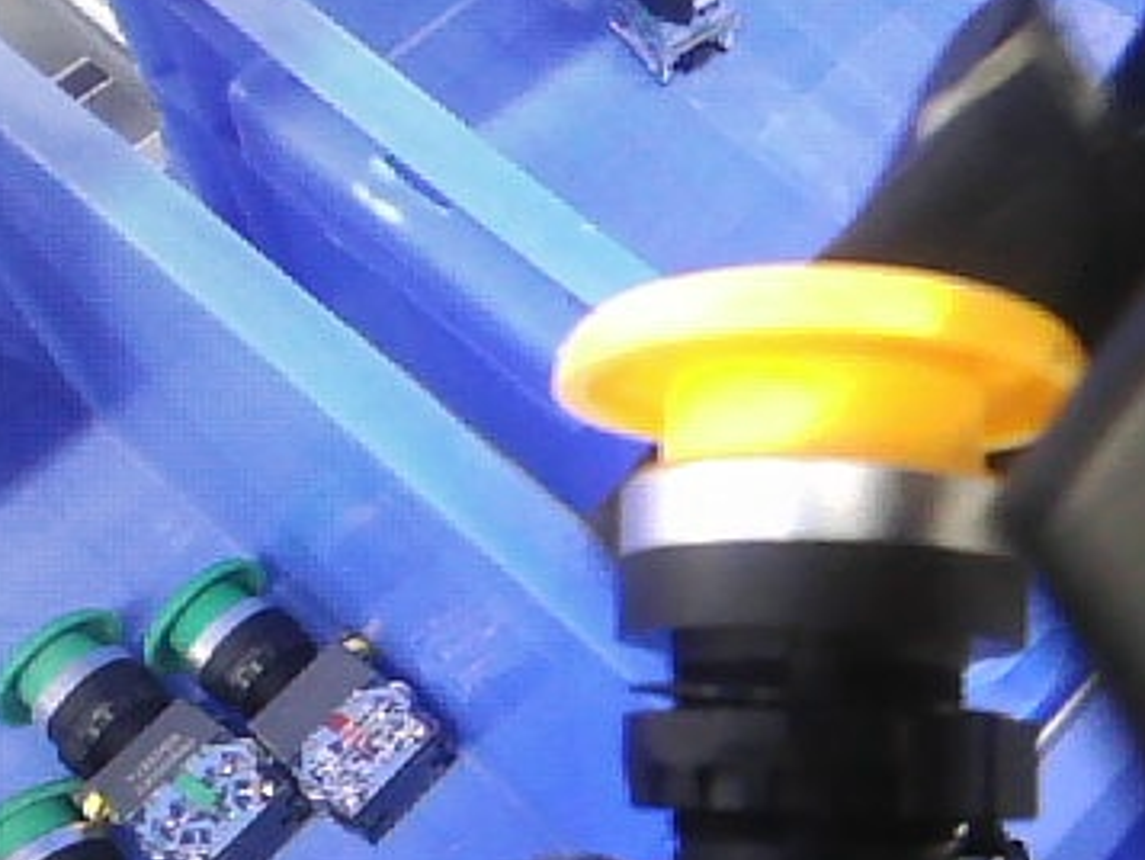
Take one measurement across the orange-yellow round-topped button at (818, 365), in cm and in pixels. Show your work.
Actual size ≈ 1.2 cm
Edges: (816, 452), (822, 263)
Size in pixels = sqrt((822 - 816)^2 + (452 - 263)^2) = 189 px
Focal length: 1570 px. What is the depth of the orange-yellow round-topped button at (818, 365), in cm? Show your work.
Distance from the camera = focal length * actual size / size in pixels = 1570 * 1.2 / 189 = 10.0 cm
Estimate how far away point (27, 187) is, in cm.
33.1
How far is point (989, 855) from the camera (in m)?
0.114
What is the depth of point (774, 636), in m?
0.104
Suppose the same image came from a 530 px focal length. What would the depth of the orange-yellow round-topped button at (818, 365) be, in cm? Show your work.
Distance from the camera = focal length * actual size / size in pixels = 530 * 1.2 / 189 = 3.4 cm
